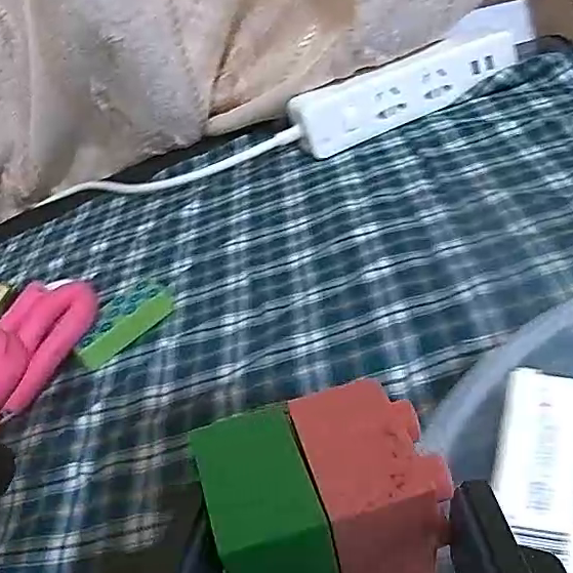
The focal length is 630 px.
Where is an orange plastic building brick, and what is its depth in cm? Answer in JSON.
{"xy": [381, 492], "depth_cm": 10.4}
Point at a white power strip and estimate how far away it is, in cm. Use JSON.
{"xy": [336, 118], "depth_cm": 43.3}
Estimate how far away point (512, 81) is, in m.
0.451
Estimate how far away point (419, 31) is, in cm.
41.5
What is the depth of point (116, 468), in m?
0.258
